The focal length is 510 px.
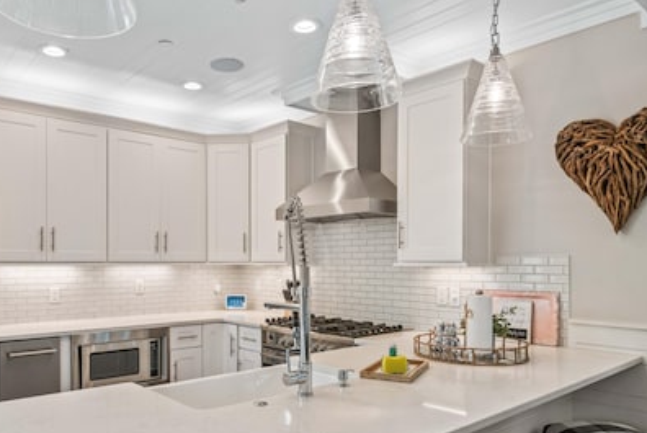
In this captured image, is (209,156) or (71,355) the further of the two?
(209,156)

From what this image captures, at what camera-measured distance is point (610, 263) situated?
283 cm

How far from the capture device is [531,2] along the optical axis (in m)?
2.91

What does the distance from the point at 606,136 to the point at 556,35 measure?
68 centimetres

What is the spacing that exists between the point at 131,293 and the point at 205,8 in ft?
8.28

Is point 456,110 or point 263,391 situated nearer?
point 263,391

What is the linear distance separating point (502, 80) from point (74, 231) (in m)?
3.04

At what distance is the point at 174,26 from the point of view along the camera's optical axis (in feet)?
9.95

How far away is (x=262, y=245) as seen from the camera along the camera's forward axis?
14.4 ft

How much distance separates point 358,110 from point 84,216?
264cm

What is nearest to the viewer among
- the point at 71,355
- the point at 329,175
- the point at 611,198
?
the point at 611,198

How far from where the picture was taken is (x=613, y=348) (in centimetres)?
277

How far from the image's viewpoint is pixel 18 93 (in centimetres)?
377

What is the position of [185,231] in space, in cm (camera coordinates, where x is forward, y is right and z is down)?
(437, -121, 13)

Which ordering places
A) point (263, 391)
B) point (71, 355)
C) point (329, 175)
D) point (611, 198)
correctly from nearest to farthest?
point (263, 391)
point (611, 198)
point (71, 355)
point (329, 175)

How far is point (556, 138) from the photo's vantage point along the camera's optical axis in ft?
10.0

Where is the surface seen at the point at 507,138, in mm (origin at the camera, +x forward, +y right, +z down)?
(2504, 825, -349)

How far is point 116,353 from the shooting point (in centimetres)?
354

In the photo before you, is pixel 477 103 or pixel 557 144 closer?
pixel 477 103

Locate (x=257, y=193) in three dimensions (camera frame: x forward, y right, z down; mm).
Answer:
(4468, -593, -192)

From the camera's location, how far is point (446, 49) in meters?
3.50

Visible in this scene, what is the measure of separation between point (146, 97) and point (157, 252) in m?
1.30

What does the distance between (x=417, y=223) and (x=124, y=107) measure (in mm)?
2742
